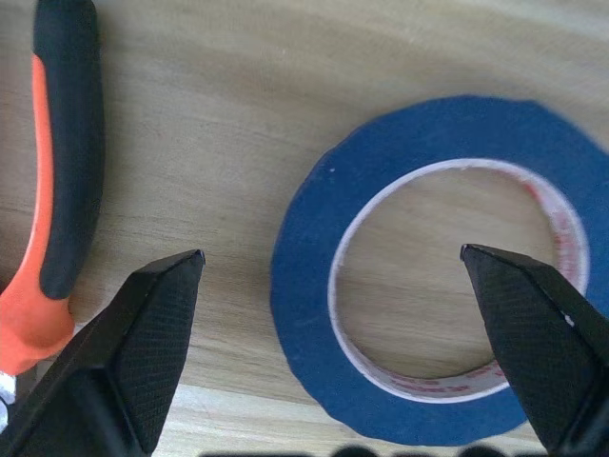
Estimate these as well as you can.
Q1. Give me the depth of the blue tape @ (304, 285). Answer in a sentence.
A1. The blue tape @ (304, 285) has a depth from the camera of 0.123 m.

Q2. Would the surface at (212, 140) be more than 0.066 m from the camera in this shot? Answer yes or no.
A2. Yes

Q3. How far is the surface at (278, 20) from the blue tape @ (304, 285)? Answer in a sentence.
A3. As the crow flies, the surface at (278, 20) to the blue tape @ (304, 285) is 0.083 m.

Q4. The surface at (342, 110) — depth? Answer in a sentence.
A4. The range from the camera to the surface at (342, 110) is 0.118 m.

Q5. What distance is the surface at (278, 20) from the camera at? Answer in a sentence.
A5. The distance from the camera to the surface at (278, 20) comes out to 0.114 m.

